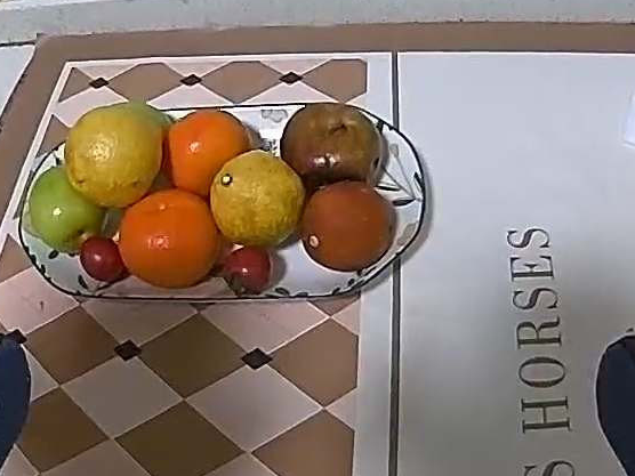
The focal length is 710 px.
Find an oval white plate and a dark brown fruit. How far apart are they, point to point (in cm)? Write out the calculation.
Oval white plate: at (408, 169), depth ~ 46.5 cm
Dark brown fruit: at (334, 144), depth ~ 43.4 cm
Difference in the image plane ~ 5.3 cm
Depth difference = 46.5 - 43.4 = 3.1 cm
Total distance = sqrt(difference in the image plane**2 + depth difference**2) = sqrt(5.3**2 + 3.1**2) = 6.1 cm
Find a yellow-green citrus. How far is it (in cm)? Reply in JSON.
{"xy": [114, 151], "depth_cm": 40.9}
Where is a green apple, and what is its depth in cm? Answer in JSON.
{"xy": [62, 209], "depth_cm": 43.3}
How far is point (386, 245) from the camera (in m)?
0.415
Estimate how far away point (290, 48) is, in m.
0.588
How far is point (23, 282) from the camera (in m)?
0.459
